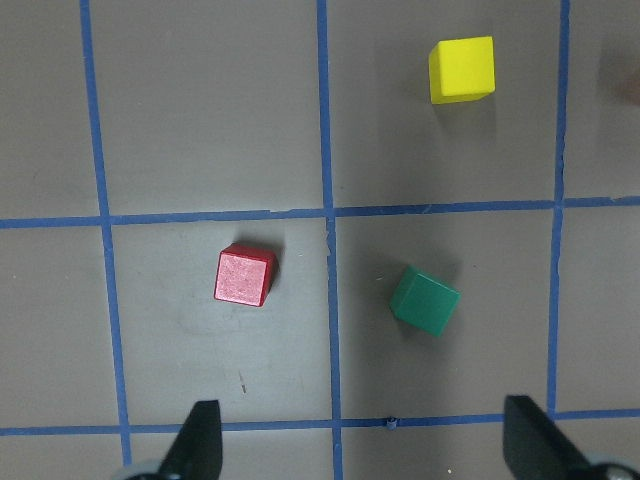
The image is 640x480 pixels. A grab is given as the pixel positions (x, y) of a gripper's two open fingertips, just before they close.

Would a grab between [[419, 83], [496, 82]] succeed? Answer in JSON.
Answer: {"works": true}

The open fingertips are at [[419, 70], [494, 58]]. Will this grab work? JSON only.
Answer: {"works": true}

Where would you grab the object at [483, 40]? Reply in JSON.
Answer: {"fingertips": [[451, 34], [460, 114]]}

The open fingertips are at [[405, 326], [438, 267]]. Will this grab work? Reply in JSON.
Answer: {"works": true}

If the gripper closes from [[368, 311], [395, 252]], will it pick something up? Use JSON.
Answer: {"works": false, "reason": "misses"}

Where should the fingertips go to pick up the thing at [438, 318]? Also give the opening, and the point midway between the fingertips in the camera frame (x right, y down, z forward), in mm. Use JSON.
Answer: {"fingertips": [[408, 326], [433, 266]], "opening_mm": 68, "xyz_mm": [101, 56, 477]}

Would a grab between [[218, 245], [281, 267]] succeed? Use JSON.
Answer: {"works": true}

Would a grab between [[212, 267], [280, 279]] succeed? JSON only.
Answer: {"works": true}

